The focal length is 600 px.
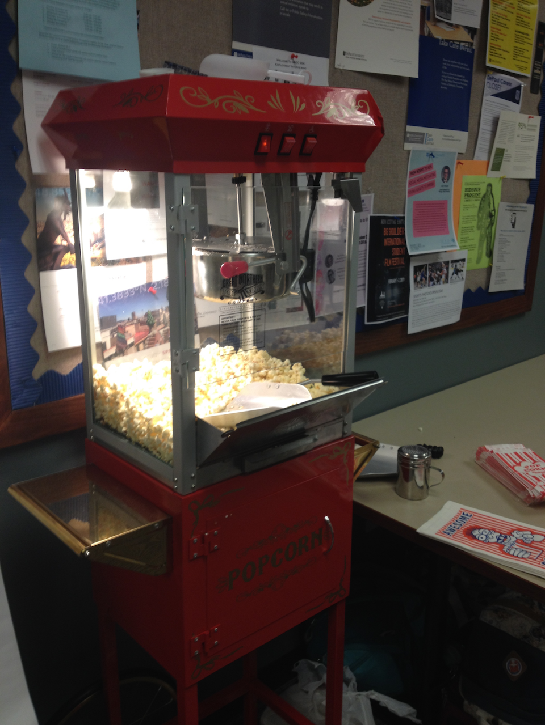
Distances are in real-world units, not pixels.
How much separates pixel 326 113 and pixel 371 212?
86cm

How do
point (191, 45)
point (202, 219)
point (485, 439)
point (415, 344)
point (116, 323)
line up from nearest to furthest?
point (202, 219) → point (116, 323) → point (191, 45) → point (485, 439) → point (415, 344)

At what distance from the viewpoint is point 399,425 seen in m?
1.82

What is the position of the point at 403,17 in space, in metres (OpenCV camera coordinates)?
(0.35, -0.93, 1.62)

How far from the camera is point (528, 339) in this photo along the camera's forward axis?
265cm

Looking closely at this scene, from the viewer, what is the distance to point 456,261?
2062mm

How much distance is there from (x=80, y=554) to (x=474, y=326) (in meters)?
1.84

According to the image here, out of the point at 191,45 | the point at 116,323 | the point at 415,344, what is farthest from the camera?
the point at 415,344

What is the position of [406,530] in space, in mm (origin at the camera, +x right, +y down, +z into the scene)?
(279, 352, 1255)

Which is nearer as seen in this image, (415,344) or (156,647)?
(156,647)

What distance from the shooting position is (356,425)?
1.83 meters

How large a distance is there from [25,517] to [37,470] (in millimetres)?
93

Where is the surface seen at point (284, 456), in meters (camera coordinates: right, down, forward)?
(0.02, 0.16, 1.03)

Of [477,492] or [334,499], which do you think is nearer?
[334,499]

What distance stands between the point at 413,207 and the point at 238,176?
1.08 m

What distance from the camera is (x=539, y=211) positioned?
95.6 inches

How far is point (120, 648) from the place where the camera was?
137 cm

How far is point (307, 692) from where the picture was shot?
1.56 m

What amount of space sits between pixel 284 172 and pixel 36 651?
1.06 metres

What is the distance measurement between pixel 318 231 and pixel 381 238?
794mm

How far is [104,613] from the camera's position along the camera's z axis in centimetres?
117

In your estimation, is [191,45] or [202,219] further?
[191,45]

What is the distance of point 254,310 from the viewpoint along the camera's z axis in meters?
0.95
